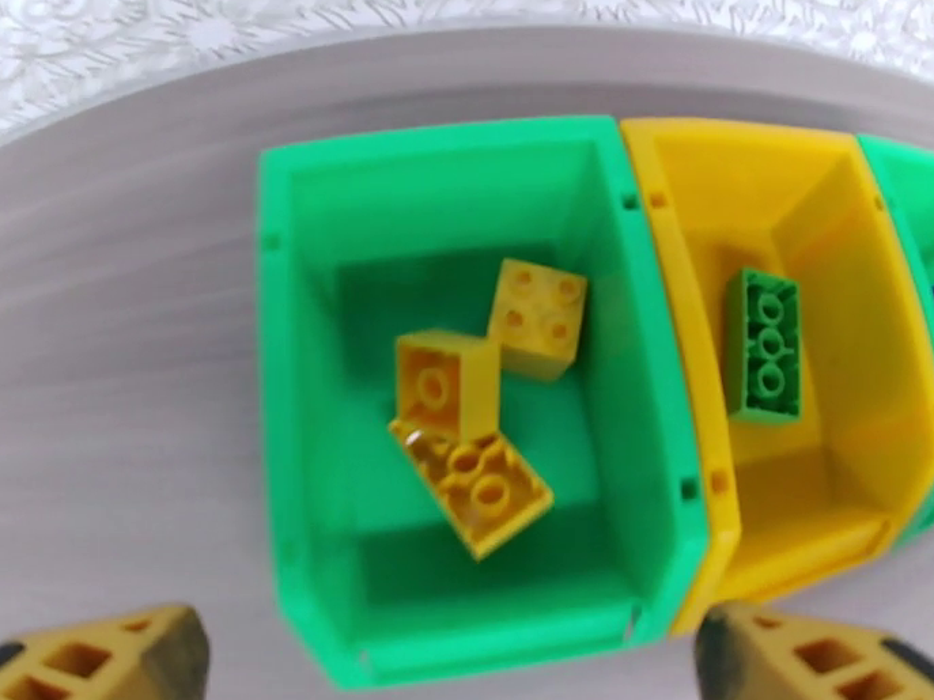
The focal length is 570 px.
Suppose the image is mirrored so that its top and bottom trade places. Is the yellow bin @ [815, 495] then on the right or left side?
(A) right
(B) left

A

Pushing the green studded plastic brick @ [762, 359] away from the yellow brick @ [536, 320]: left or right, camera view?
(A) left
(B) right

B

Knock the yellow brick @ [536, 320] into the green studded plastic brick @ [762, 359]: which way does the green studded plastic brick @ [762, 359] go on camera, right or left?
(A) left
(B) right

B

